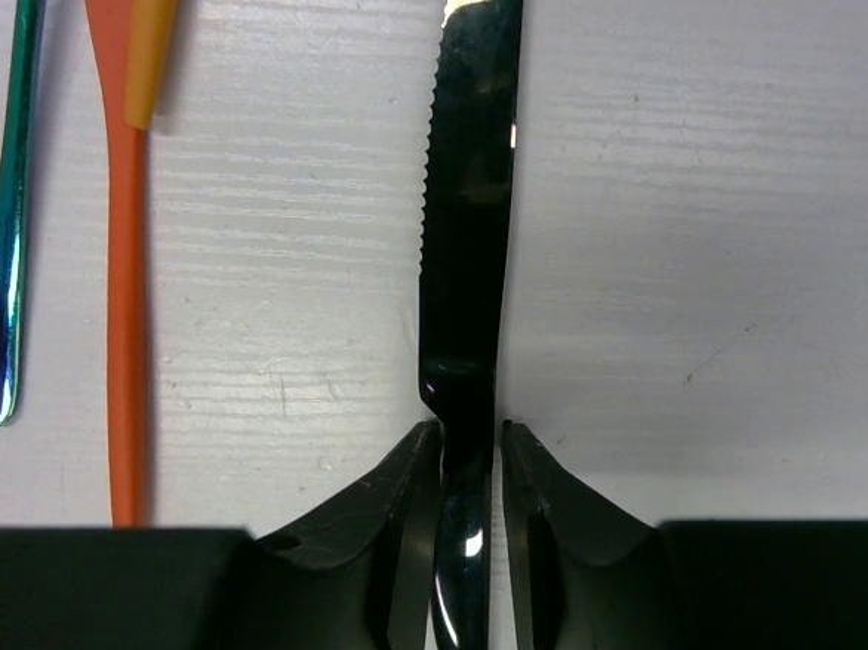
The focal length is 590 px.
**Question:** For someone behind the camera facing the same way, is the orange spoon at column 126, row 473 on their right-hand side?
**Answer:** no

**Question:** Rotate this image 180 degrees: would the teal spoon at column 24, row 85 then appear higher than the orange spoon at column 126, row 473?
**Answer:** no

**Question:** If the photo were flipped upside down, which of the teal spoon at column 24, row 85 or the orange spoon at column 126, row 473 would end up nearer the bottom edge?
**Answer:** the teal spoon

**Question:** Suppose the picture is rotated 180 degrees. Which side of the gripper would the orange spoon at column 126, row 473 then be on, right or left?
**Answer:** right

